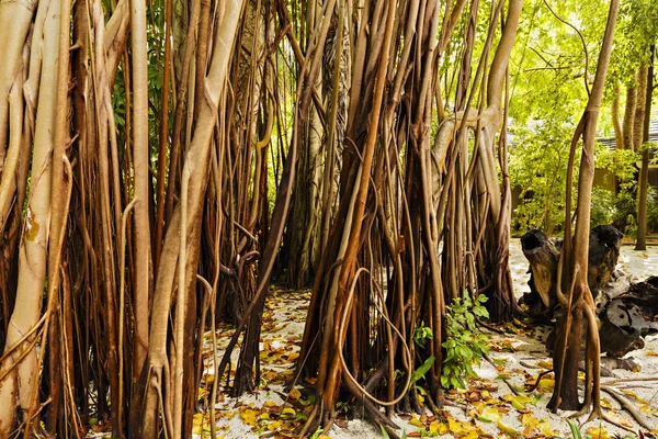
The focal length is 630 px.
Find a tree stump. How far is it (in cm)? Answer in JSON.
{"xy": [603, 285], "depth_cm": 443.9}
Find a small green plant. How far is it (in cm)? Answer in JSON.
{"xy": [463, 340], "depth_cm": 340.4}
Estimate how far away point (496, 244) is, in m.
4.89
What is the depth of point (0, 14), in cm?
259.6
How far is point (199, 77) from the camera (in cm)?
270.4
